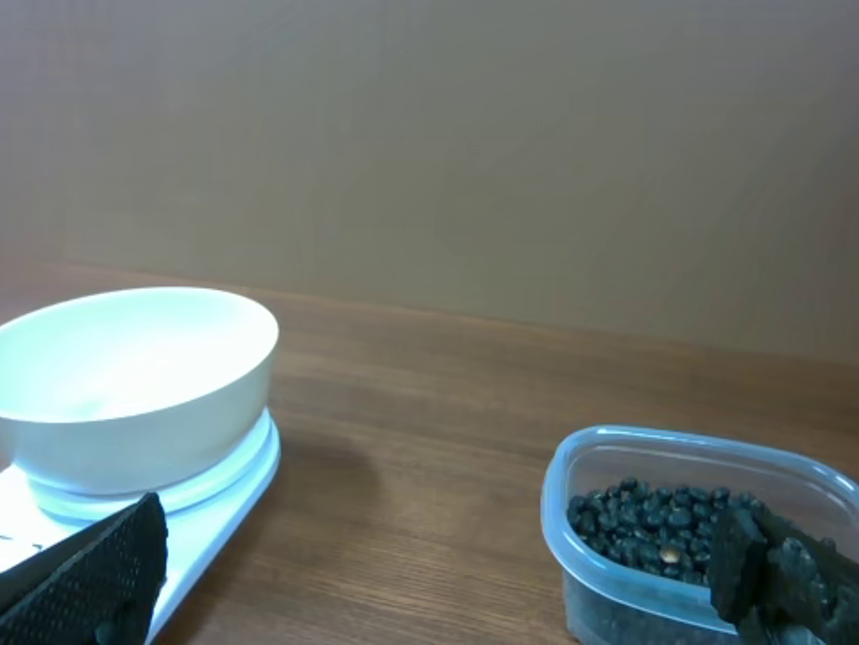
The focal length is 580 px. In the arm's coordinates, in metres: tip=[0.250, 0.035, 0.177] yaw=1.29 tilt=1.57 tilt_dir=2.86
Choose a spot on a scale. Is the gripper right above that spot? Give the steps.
Scale: pixel (15, 516)
Where the gripper would land: below the picture
Error right in the picture ≈ -0.230 m
Error up in the picture ≈ 0.168 m
Picture right, in the arm's axes = (cos(yaw), sin(yaw)) = (cos(1.29), sin(1.29)) = (0.277, 0.961)
Picture up, in the arm's axes = (-sin(yaw), cos(yaw)) = (-0.961, 0.277)
Move = error right × picture right + error up × picture up = -0.230 × (0.277, 0.961) + 0.168 × (-0.961, 0.277) = (-0.225, -0.174) m
Goal = tip + move = (0.250, 0.035) + (-0.225, -0.174) = (0.025, -0.139) m
Length of the move = √((-0.225)² + (-0.174)²) = 0.284 m
Lined up (within 0.02 m)? 0.284 ≥ 0.02, so no
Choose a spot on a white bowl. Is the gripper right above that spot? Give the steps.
White bowl: pixel (110, 386)
Where the gripper would land: below the picture
Error right in the picture ≈ -0.225 m
Error up in the picture ≈ 0.264 m
Picture right, in the arm's axes = (cos(yaw), sin(yaw)) = (cos(1.29), sin(1.29)) = (0.277, 0.961)
Picture up, in the arm's axes = (-sin(yaw), cos(yaw)) = (-0.961, 0.277)
Move = error right × picture right + error up × picture up = -0.225 × (0.277, 0.961) + 0.264 × (-0.961, 0.277) = (-0.316, -0.143) m
Goal = tip + move = (0.250, 0.035) + (-0.316, -0.143) = (-0.066, -0.108) m
Length of the move = √((-0.316)² + (-0.143)²) = 0.347 m
Lined up (within 0.02 m)? 0.347 ≥ 0.02, so no
